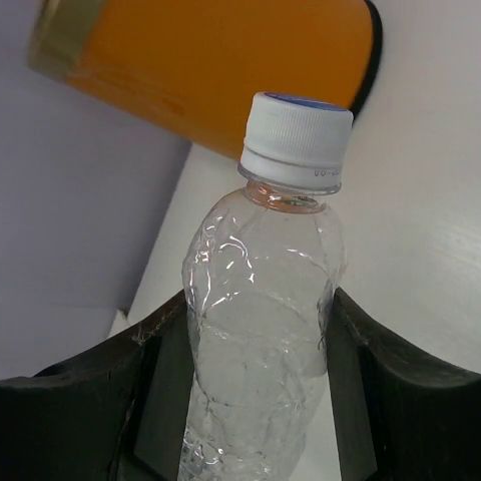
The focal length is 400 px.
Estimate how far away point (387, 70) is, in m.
0.39
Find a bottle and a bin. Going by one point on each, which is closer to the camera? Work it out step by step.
Bottle: at (260, 331), depth ≈ 13.2 cm
Bin: at (224, 65), depth ≈ 31.6 cm
Compare the depths: 13.2 < 31.6
Closer to the camera: bottle
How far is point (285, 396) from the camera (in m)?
0.15
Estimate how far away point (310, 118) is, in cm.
12.0
